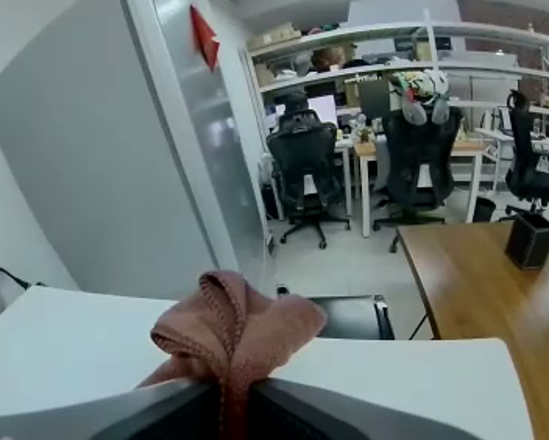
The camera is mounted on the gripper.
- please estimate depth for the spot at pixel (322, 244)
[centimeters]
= 208.9
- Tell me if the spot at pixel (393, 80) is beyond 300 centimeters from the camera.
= no
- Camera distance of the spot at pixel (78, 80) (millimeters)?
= 354
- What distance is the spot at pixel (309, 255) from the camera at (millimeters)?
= 2035
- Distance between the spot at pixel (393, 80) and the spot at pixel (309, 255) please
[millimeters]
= 1433
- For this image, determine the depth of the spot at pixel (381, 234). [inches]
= 82.7
